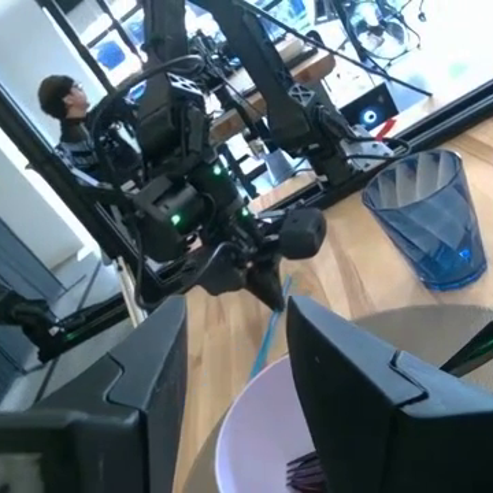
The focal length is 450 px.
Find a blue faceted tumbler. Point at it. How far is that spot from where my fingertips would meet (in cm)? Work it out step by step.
Where the fingertips would meet: pixel (247, 320), depth ≈ 10.9 cm
Blue faceted tumbler: pixel (436, 197), depth ≈ 36.7 cm
Forward = object depth − fingertip depth = 36.7 − 10.9 = 25.8 cm
Right of the fingertips ≈ 18.1 cm
Down from the fingertips ≈ -5.6 cm
Distance = √(forward² + right² + down²) = √(25.8² + 18.1² + (-5.6)²) = 32.0 cm
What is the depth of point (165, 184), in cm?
45.1
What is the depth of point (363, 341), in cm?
8.0
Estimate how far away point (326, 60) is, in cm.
155.3
